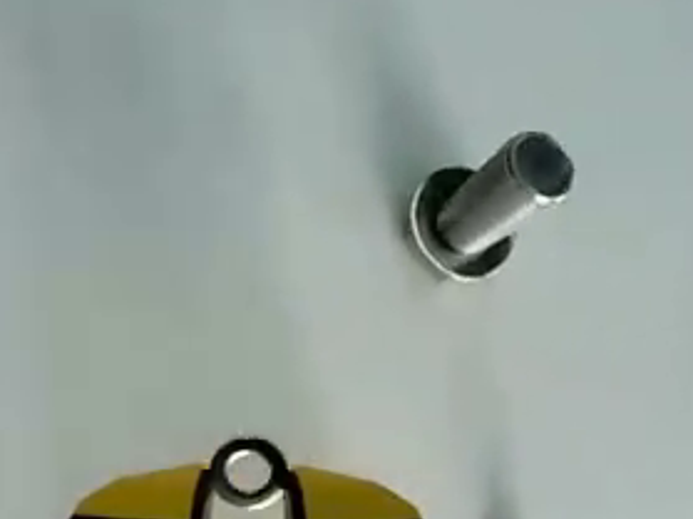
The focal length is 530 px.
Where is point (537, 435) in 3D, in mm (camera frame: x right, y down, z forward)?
(70, 61, 171)

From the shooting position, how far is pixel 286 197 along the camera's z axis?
0.173m

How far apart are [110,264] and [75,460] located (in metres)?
0.066

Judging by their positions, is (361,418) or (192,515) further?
(361,418)

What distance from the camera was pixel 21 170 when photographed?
0.160 m

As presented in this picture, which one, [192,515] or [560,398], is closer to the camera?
[192,515]

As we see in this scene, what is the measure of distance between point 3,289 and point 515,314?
0.579 ft

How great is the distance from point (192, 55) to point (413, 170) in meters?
0.091

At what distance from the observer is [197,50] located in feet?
0.589

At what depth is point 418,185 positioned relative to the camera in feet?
0.597

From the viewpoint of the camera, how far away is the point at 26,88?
0.166 metres

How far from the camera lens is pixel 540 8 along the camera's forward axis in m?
0.212

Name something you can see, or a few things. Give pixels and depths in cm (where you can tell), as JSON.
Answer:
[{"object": "washer", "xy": [252, 473]}, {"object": "large upright bolt", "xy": [483, 202], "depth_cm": 13.2}]

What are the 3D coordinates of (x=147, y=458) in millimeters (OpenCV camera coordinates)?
(-60, 63, 148)

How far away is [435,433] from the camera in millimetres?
165

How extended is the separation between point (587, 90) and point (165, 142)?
176 millimetres

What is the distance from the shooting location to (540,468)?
0.169 meters
